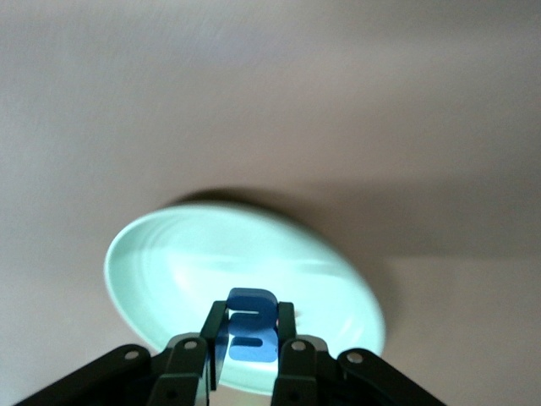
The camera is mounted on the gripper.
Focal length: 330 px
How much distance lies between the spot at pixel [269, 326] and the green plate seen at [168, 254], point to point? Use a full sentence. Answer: The actual distance between the spot at pixel [269, 326] and the green plate seen at [168, 254] is close to 13 centimetres.
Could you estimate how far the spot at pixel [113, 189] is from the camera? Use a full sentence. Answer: Looking through the camera, the spot at pixel [113, 189] is about 22 centimetres away.
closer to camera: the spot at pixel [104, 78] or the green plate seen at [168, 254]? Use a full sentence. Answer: Checking the spot at pixel [104, 78] against the green plate seen at [168, 254], the one with less depth is the spot at pixel [104, 78].
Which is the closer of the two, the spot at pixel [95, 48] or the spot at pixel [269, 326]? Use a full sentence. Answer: Between the spot at pixel [95, 48] and the spot at pixel [269, 326], the lens is nearest to the spot at pixel [269, 326].
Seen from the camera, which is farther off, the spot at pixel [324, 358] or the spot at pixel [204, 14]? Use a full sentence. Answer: Comparing the spot at pixel [324, 358] with the spot at pixel [204, 14], the object at greater depth is the spot at pixel [204, 14].
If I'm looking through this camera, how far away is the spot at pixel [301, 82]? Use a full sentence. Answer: The camera is separated from the spot at pixel [301, 82] by 15 centimetres.
